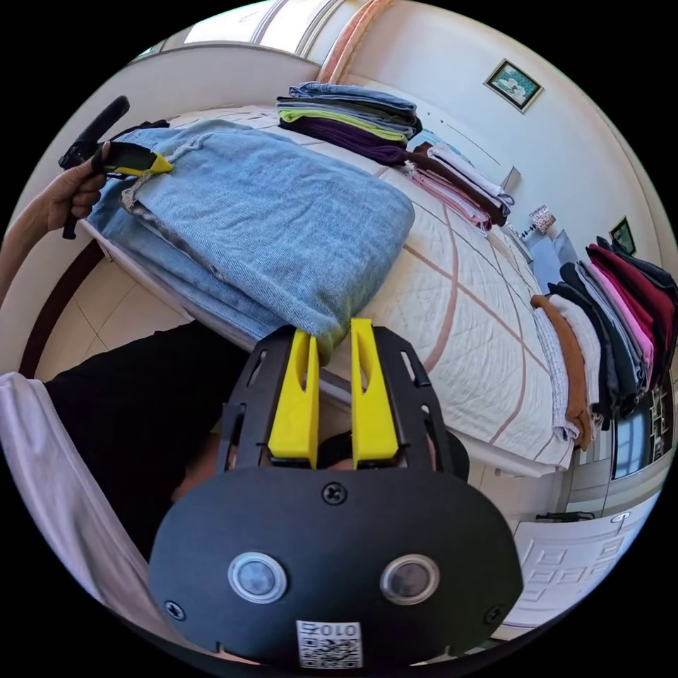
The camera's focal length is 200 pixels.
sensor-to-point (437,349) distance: 22 centimetres.
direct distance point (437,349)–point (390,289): 9 centimetres.
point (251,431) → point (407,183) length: 62 centimetres.
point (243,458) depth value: 6 centimetres.
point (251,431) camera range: 6 centimetres.
